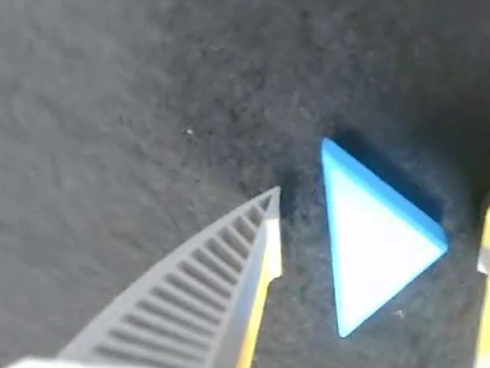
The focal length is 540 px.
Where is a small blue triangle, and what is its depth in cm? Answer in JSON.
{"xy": [371, 234], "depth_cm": 11.3}
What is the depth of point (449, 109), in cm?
10.5
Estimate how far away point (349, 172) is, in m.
0.109
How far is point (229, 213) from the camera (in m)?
0.112
